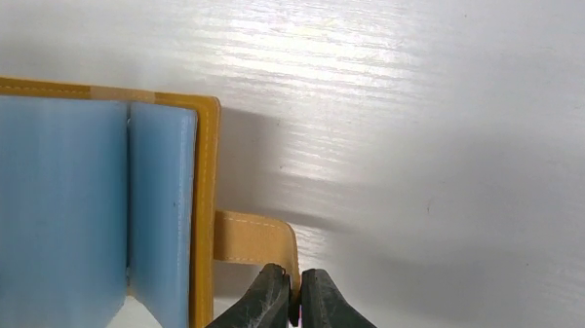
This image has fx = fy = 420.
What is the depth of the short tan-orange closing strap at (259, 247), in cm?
16.2
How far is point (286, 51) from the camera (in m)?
0.178
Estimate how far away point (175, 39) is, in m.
0.187
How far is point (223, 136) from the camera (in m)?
0.192
